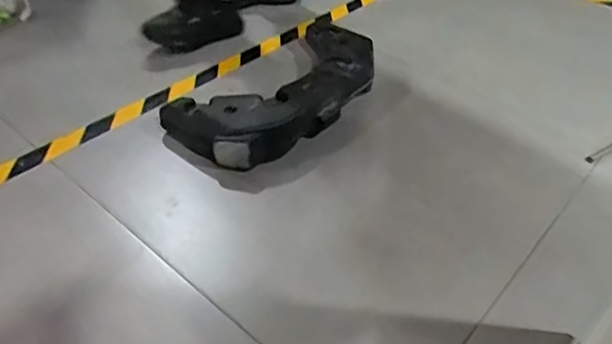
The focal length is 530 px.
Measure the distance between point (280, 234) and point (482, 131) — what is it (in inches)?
24.16

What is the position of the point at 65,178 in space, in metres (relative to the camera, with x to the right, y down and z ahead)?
(-0.412, 0.010, 0.909)

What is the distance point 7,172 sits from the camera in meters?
1.012

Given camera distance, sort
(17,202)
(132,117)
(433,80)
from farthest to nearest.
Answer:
(433,80) > (132,117) > (17,202)

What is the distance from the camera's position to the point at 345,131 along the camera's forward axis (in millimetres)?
1182

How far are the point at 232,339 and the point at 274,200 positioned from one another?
1.091 ft

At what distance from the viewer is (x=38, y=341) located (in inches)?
28.38

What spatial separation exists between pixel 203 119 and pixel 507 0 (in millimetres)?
1209

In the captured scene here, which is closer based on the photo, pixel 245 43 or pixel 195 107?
pixel 195 107

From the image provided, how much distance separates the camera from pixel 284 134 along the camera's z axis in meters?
1.000

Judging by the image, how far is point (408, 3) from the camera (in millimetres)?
1594

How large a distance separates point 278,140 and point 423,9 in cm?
85.7

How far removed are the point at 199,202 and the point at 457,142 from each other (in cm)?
66.9

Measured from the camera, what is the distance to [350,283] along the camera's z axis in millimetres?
959

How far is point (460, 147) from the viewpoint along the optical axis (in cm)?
129.1

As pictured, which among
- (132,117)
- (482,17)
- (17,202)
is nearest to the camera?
(17,202)

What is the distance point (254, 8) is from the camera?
1.380 metres

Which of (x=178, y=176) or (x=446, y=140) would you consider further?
(x=446, y=140)

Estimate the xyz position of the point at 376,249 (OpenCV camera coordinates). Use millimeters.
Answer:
(129, 140, 964)

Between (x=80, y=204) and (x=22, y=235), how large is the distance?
10.0 cm

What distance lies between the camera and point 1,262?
2.523 ft

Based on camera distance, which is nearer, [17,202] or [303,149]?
[17,202]

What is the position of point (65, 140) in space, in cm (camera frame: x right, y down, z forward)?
(-45.5, -5.9, 100.2)
